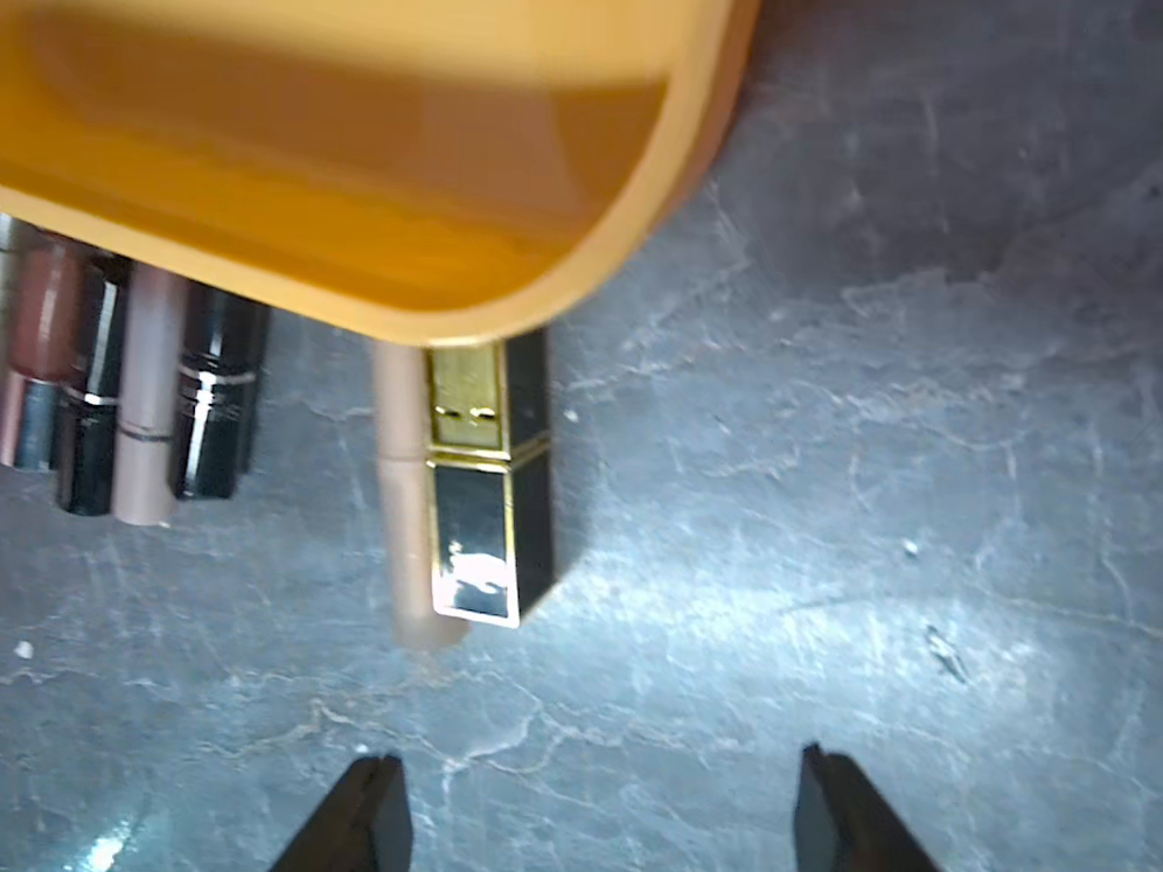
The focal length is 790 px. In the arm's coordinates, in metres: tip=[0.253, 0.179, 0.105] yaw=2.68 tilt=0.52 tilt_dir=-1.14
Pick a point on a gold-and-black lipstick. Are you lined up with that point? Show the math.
Gold-and-black lipstick: pixel (486, 486)
Spot straight below the gripper: (766, 531)
Error right in the image ≈ -0.060 m
Error up in the image ≈ 0.009 m
Image right, in the arm's axes = (cos(yaw), sin(yaw)) = (cos(2.68), sin(2.68)) = (-0.895, 0.445)
Image up, in the arm's axes = (-sin(yaw), cos(yaw)) = (-0.445, -0.895)
Move = error right · image right + error up · image up = -0.060 · (-0.895, 0.445) + 0.009 · (-0.445, -0.895) = (0.050, -0.035) m
Target = tip + move = (0.253, 0.179) + (0.050, -0.035) = (0.303, 0.144) m
Length of the move = √(0.050² + (-0.035)²) = 0.061 m
Lined up (within 0.02 m)? 0.061 ≥ 0.02, so no
